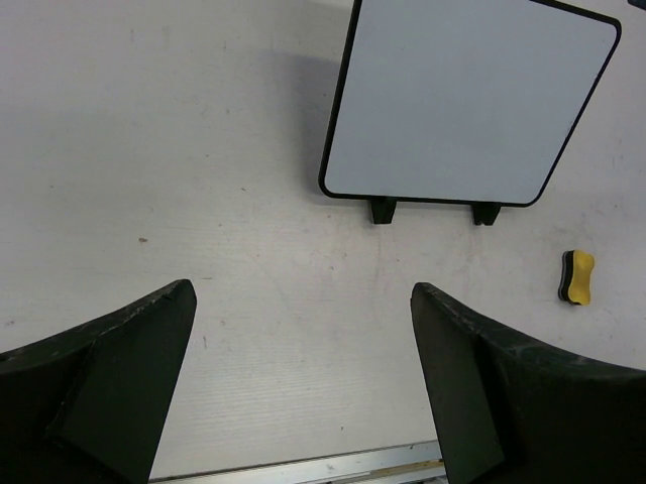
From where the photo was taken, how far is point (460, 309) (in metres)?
0.11

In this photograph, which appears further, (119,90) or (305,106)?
(305,106)

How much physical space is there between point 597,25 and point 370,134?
25.4cm

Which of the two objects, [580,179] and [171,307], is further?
[580,179]

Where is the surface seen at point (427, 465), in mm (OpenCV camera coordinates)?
(124, 243, 435)

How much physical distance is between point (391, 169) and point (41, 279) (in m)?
0.33

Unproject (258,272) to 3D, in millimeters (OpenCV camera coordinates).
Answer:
(-56, 27, 393)

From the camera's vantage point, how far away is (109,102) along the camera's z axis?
0.36 m

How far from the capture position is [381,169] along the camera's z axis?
0.40 metres

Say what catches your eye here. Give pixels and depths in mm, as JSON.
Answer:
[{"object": "eraser", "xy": [577, 277], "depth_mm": 525}]

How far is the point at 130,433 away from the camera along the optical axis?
0.10 metres

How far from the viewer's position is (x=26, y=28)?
345 mm

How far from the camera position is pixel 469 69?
14.74 inches

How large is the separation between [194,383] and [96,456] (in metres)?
0.29

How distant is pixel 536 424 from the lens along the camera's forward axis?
0.06m

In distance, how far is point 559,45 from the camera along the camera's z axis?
1.285 ft

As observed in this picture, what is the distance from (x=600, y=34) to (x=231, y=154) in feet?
1.29
